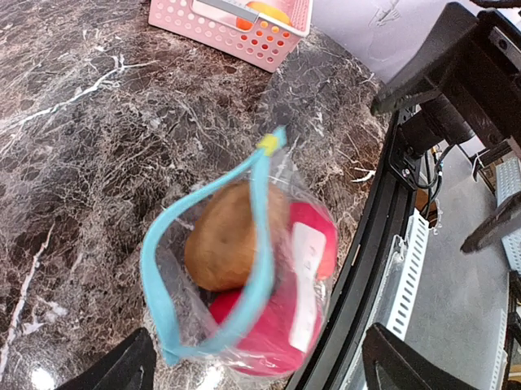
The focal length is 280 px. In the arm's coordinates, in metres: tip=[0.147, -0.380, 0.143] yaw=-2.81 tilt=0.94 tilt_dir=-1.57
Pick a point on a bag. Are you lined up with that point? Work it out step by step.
Bag: at (261, 327)
Where the gripper would land, going straight down: (193, 331)
Gap right in the image ≈ 0.027 m
Gap up in the image ≈ 0.005 m
Image right, in the arm's axes = (cos(yaw), sin(yaw)) = (cos(-2.81), sin(-2.81)) = (-0.946, -0.326)
Image up, in the arm's axes = (-sin(yaw), cos(yaw)) = (0.326, -0.946)
Move = gap right × image right + gap up × image up = 0.027 × (-0.946, -0.326) + 0.005 × (0.326, -0.946) = (-0.024, -0.014) m
New position = tip + move = (0.147, -0.380) + (-0.024, -0.014) = (0.123, -0.394) m
Length of the move = √((-0.024)² + (-0.014)²) = 0.028 m
Lined up (within 0.02 m)? 0.028 ≥ 0.02, so no
